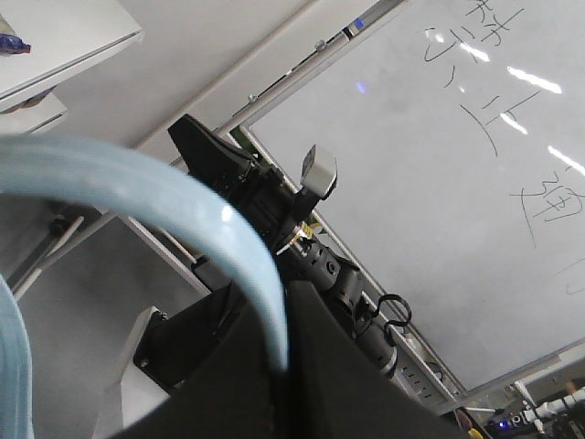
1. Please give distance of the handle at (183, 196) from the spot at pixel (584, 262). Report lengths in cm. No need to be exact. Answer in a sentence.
The handle at (183, 196) and the spot at pixel (584, 262) are 139 cm apart.
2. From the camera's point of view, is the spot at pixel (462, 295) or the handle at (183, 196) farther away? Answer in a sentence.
Of the handle at (183, 196) and the spot at pixel (462, 295), the camera is farther from the spot at pixel (462, 295).
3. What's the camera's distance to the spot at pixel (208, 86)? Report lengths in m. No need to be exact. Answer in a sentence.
Looking through the camera, the spot at pixel (208, 86) is about 1.34 m away.
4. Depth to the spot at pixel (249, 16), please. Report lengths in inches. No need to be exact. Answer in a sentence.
The camera is separated from the spot at pixel (249, 16) by 49 in.
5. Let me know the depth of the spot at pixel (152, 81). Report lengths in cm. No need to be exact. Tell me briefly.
The spot at pixel (152, 81) sits 134 cm from the camera.
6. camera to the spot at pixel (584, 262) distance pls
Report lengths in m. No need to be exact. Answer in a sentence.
The range from the camera to the spot at pixel (584, 262) is 1.19 m.
